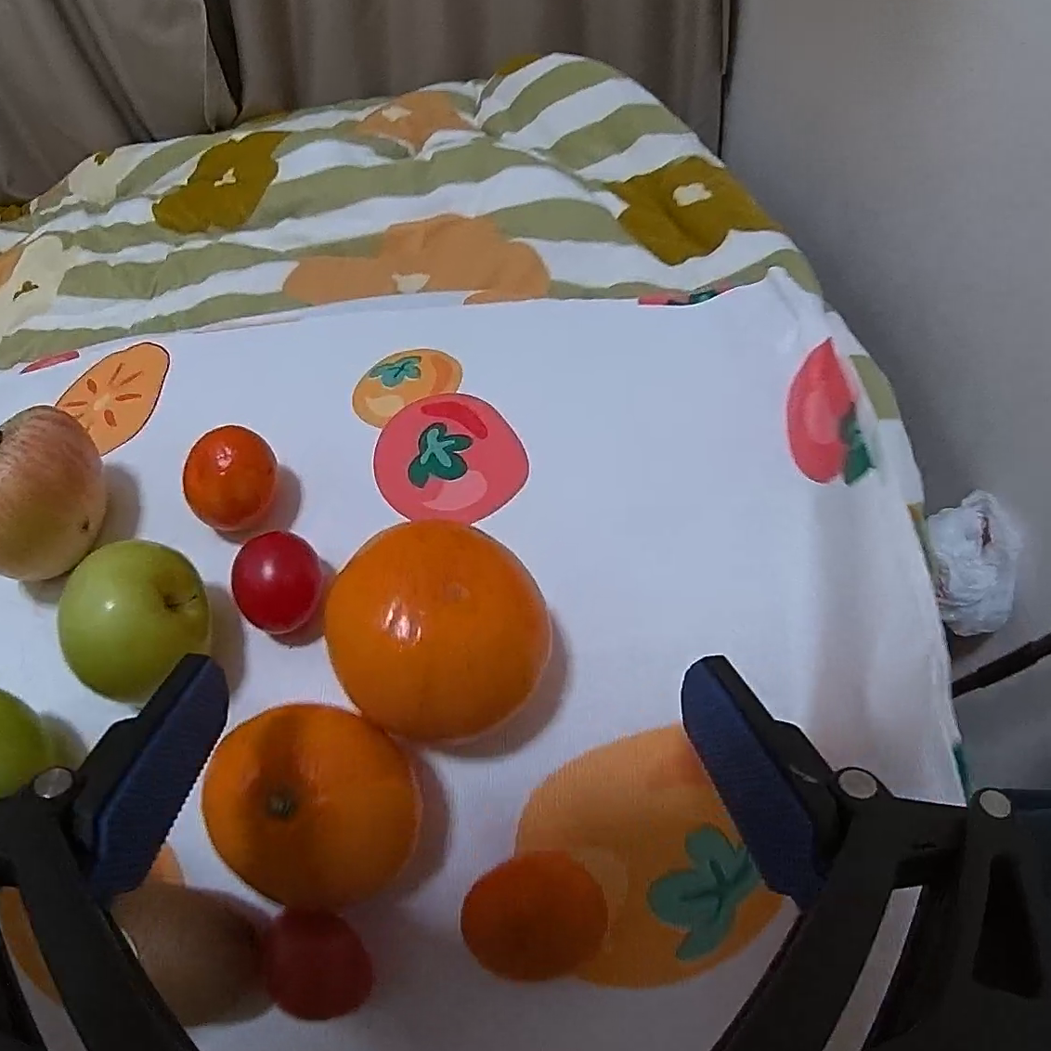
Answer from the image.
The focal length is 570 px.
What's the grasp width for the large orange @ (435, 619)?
5.5 cm
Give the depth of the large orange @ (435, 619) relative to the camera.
13.2 cm
